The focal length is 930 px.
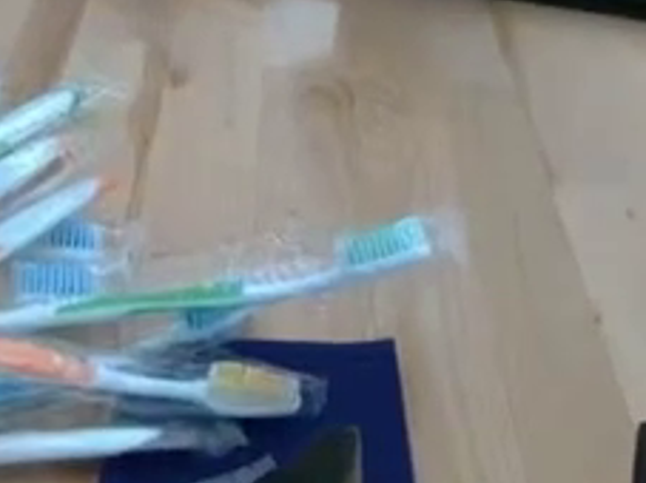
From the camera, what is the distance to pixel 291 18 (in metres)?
0.533

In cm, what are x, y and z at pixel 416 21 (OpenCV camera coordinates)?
(5.7, -13.1, 55.6)

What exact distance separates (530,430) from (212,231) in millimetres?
149

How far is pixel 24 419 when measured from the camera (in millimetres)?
284

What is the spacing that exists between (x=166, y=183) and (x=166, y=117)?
0.166 ft

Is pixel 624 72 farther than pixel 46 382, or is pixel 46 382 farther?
pixel 624 72

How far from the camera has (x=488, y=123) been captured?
1.567ft

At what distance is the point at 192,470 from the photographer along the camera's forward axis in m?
0.283

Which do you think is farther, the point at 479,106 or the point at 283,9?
the point at 283,9

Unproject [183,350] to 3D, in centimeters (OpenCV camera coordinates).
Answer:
(-4.6, 3.7, 31.5)

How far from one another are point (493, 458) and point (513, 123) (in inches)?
8.91

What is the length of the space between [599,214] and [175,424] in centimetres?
23.5

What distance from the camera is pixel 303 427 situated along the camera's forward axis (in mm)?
302

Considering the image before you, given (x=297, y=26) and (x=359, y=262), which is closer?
(x=359, y=262)

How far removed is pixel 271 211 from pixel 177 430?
0.128m

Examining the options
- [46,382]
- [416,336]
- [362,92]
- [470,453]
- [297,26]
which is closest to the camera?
[46,382]

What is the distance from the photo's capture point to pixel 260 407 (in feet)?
0.970

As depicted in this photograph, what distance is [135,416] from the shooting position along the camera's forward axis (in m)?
0.292

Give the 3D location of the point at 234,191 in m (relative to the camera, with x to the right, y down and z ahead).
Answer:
(-0.037, -0.021, 0.400)

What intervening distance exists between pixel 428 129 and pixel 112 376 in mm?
231

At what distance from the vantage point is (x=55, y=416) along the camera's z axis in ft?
0.941

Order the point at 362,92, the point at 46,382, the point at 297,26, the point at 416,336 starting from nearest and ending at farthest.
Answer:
the point at 46,382
the point at 416,336
the point at 362,92
the point at 297,26

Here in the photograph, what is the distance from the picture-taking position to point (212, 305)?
1.041 feet
